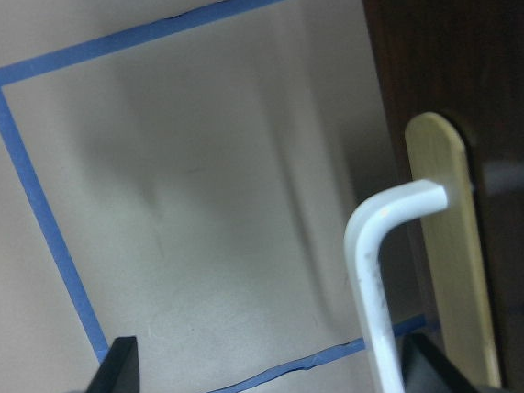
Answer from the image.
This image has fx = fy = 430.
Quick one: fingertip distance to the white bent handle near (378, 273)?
Something like 5 centimeters.

